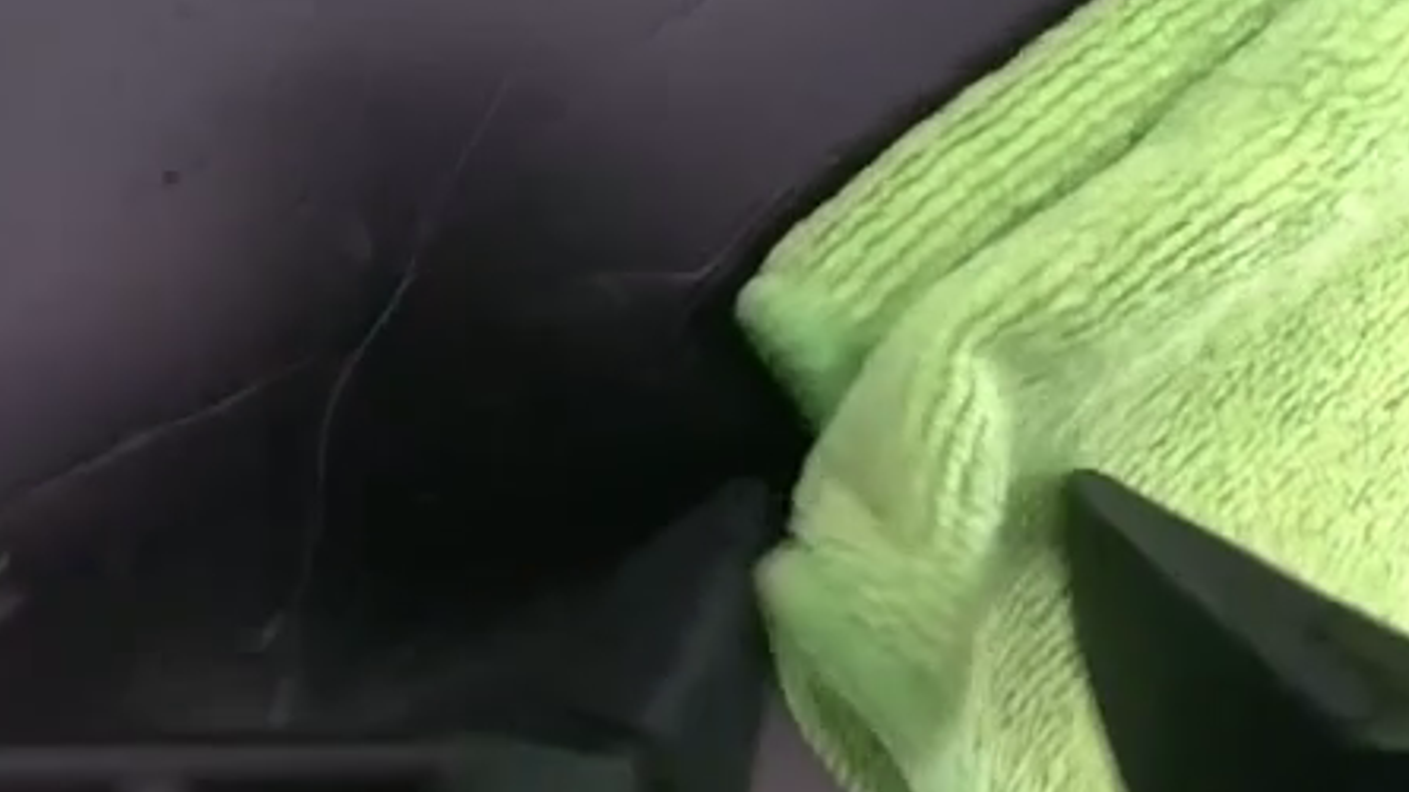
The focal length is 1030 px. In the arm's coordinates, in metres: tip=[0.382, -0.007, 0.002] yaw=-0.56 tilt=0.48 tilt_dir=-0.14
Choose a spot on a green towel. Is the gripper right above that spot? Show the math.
Green towel: pixel (1350, 255)
Going straight down, the gripper lands at: (915, 520)
Gap right in the picture ≈ 0.061 m
Gap up in the picture ≈ 0.027 m
Picture right, in the arm's axes = (cos(yaw), sin(yaw)) = (cos(-0.56), sin(-0.56)) = (0.847, -0.531)
Picture up, in the arm's axes = (-sin(yaw), cos(yaw)) = (0.531, 0.847)
Move = gap right · picture right + gap up · picture up = 0.061 · (0.847, -0.531) + 0.027 · (0.531, 0.847) = (0.066, -0.010) m
New position = tip + move = (0.382, -0.007) + (0.066, -0.010) = (0.448, -0.017) m
Length of the move = √(0.066² + (-0.010)²) = 0.067 m
Lined up (within 0.02 m)? 0.067 ≥ 0.02, so no
